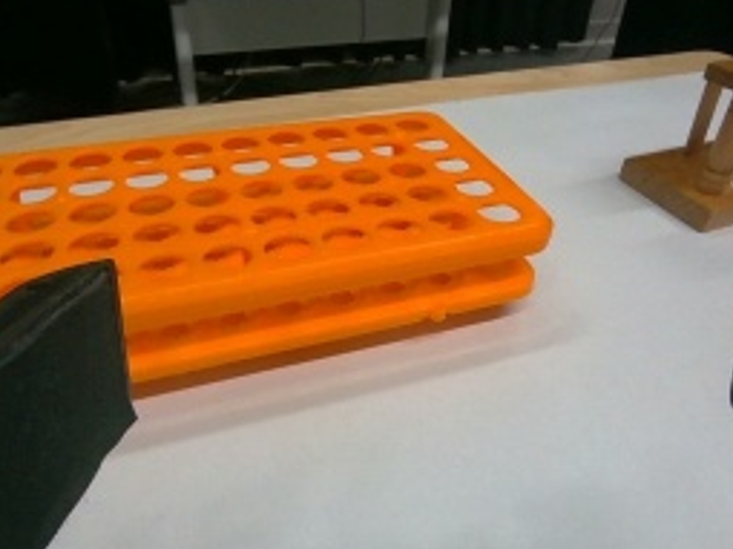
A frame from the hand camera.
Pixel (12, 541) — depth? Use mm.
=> 65 mm
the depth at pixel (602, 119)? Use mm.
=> 471 mm
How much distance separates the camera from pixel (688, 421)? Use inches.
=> 9.4 in
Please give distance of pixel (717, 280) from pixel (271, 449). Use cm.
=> 23.5 cm
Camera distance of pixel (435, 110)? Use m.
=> 0.469 m
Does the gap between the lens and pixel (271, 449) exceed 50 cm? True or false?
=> False
